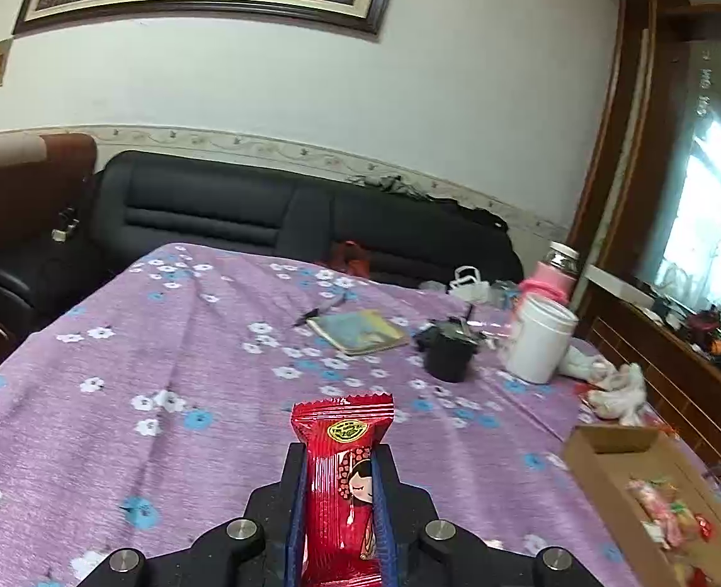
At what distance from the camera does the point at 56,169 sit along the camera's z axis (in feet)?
3.556

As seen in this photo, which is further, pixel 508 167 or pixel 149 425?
pixel 508 167

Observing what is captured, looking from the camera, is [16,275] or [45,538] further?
[16,275]

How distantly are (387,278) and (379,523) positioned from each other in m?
1.383

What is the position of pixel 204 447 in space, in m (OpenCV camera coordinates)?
(-0.108, 0.105, 0.238)

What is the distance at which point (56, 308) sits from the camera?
88.6 centimetres

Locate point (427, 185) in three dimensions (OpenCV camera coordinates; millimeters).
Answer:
(304, -493, 1686)

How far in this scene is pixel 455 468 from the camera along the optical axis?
29.0cm

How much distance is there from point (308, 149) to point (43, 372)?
4.930 feet

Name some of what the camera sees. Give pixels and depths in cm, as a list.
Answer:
- red snack packet (342, 485): 10.0 cm
- purple tablecloth (89, 422): 21.6 cm
- black sofa (229, 214): 137.4 cm
- shallow cardboard box (602, 441): 35.3 cm
- white jar (541, 337): 47.7 cm
- small black pot (447, 352): 42.9 cm

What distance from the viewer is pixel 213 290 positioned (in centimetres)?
49.2

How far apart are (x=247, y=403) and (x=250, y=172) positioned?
51.27 inches

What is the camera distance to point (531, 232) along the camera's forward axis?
1815 millimetres

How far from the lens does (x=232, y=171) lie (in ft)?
4.599

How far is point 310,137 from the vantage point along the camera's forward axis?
1.560m

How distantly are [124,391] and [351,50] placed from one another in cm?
165.0

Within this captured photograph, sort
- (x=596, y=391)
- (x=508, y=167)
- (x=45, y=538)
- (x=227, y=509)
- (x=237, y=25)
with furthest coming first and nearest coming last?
1. (x=508, y=167)
2. (x=237, y=25)
3. (x=596, y=391)
4. (x=227, y=509)
5. (x=45, y=538)

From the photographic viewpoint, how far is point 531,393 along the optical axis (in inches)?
17.95
